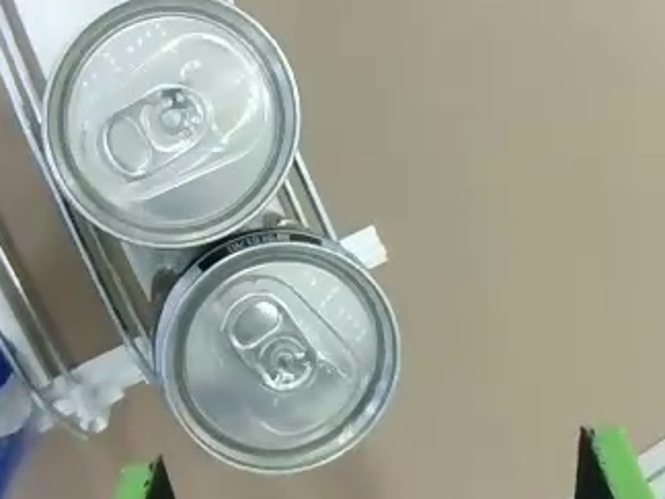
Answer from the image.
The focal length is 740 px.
Report the point-to-point distance between the point at <382, 194> and the point at <598, 29>. Measure in cm. No need to be exact. -> 14
Estimate how far from the lens the point at <598, 29> is. Measure in cm. No need to be exact. -> 33
The point at <485, 175> and the point at <600, 450>: which is further from the camera? -> point at <485, 175>
How far back from the lens is the point at <401, 309>, in cm? No need to be exact. -> 32
am i right that the point at <9, 452> is further from camera than the point at <382, 194>
Return a boolean. -> false
What's the depth of the point at <411, 109> in this frame, in cm? No need to be exact. -> 31
